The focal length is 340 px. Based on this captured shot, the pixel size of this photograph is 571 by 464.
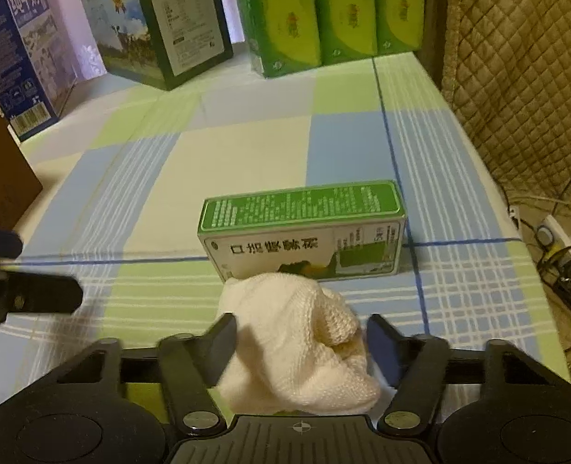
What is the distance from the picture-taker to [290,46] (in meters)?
0.393

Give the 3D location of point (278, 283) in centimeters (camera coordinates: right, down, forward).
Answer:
(-0.3, 2.2, 14.9)

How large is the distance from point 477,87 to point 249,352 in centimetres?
56.5

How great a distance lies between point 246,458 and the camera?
0.047 meters

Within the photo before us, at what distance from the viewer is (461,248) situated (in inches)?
8.64

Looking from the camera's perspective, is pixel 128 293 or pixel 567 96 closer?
pixel 128 293

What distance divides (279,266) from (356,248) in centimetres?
4.7

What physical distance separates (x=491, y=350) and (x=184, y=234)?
23.5cm

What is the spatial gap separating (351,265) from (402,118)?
0.197 metres

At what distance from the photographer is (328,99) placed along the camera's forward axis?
365 millimetres

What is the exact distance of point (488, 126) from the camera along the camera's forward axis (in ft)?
1.777

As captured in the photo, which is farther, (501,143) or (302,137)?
(501,143)

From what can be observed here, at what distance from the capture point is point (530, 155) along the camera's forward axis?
0.570m

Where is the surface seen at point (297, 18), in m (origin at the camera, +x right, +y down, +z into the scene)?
(0.012, -0.264, 0.368)

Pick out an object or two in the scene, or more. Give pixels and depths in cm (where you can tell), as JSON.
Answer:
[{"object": "beige quilted cover", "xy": [528, 54], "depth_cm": 43.3}, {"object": "table", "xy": [348, 141], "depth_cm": 31.1}, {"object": "crumpled white knitted cloth", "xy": [298, 348], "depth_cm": 12.7}, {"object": "blue printed carton", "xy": [13, 54]}]

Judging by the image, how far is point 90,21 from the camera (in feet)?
1.568

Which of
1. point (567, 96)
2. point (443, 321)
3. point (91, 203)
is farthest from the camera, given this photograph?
point (567, 96)

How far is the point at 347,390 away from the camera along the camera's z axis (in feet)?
0.412
